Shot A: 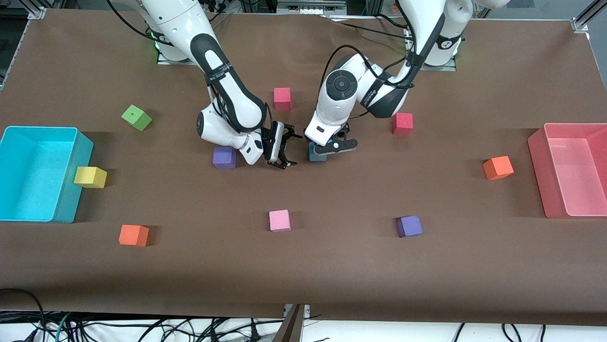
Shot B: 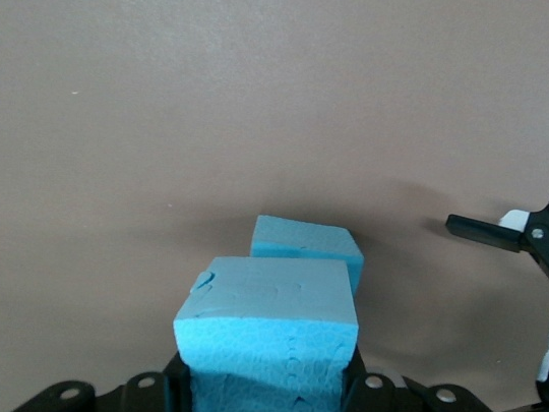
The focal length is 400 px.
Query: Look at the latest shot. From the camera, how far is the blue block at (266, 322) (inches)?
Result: 4.9
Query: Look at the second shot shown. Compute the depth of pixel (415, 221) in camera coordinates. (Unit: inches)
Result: 10.2
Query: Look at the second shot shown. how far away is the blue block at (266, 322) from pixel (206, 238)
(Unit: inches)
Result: 5.7
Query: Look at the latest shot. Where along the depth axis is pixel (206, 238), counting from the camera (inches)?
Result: 10.3
